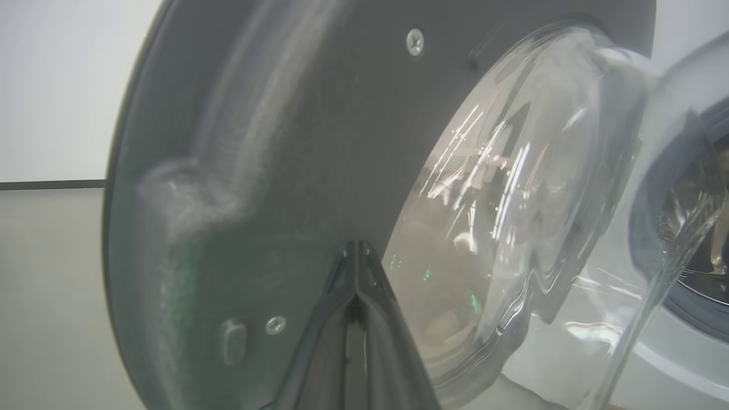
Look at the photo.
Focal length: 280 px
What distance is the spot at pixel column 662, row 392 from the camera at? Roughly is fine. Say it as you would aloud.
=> Forty-one centimetres
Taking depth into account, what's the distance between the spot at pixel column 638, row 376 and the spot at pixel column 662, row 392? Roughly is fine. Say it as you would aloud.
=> Four centimetres
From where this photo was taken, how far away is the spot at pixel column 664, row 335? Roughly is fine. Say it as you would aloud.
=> Thirty-eight centimetres
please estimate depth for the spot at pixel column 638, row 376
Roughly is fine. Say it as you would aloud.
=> Forty-two centimetres
